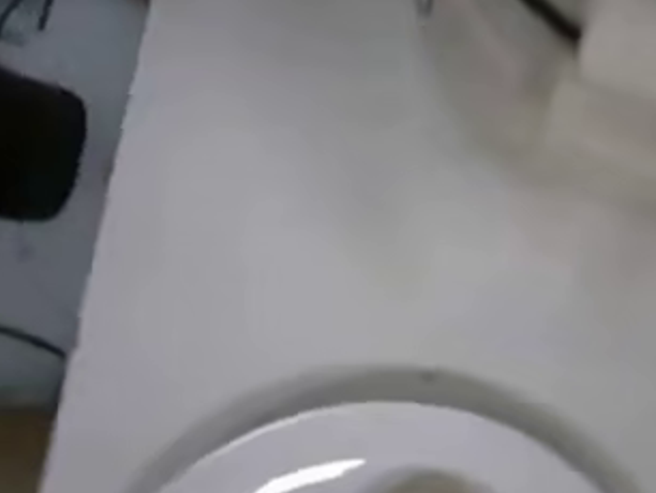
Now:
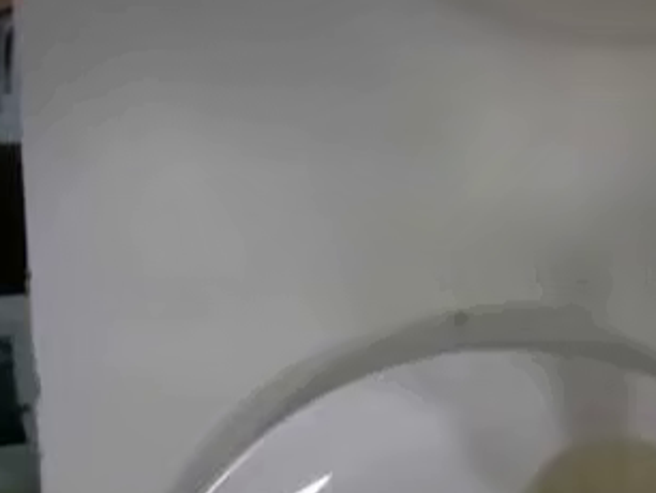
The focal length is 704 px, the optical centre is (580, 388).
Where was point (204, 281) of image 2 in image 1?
[237, 296]
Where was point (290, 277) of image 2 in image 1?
[306, 310]
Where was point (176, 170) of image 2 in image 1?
[239, 204]
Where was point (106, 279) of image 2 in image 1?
[158, 273]
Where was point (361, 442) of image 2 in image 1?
[331, 452]
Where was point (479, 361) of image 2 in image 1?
[437, 414]
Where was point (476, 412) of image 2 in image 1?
[425, 452]
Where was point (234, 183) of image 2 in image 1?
[282, 227]
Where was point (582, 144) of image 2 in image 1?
[554, 271]
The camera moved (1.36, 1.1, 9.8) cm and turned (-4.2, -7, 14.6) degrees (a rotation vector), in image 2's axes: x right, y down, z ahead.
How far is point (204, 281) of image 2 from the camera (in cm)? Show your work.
Same point in image 1: (237, 296)
Lens distortion: small
With the camera's turn undone = (237, 296) rotated by (4.2, 7, -14.6) degrees = (317, 325)
Parallax in x = 317 - 204 = 113 px
Pixels from centre = 317 - 580 = -263 px
Depth = (focal length · move right - pixels from centre · move ahead) / parallax = (704 · 1.36 - (-263) · 9.8) / 113 = (957.44 - (-2577.4)) / 113 = 3534.84 / 113 = 31.3 cm
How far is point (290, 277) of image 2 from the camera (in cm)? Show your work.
Same point in image 1: (306, 310)
Lens distortion: small
With the camera's turn undone = (306, 310) rotated by (4.2, 7, -14.6) degrees = (382, 321)
Parallax in x = 382 - 290 = 92 px
Pixels from centre = 382 - 580 = -198 px
Depth = (focal length · move right - pixels from centre · move ahead) / parallax = (704 · 1.36 - (-198) · 9.8) / 92 = (957.44 - (-1940.4)) / 92 = 2897.84 / 92 = 31.5 cm
